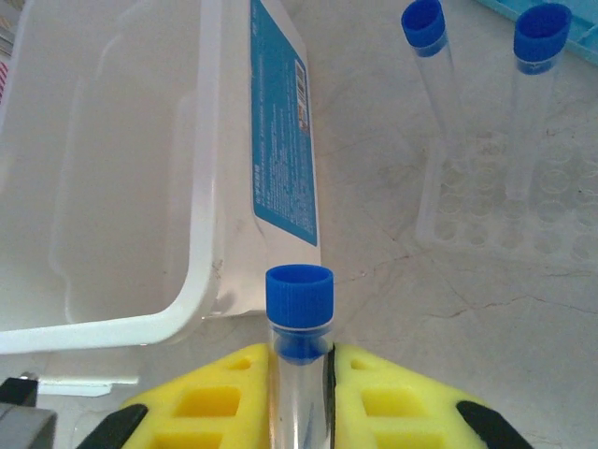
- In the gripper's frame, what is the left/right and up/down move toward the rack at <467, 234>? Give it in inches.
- Right 4.8 in, down 2.0 in.
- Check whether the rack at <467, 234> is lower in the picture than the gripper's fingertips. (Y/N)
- N.
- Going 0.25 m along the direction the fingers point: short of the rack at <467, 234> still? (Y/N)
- N.
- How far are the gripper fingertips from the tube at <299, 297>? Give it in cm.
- 2.6 cm.
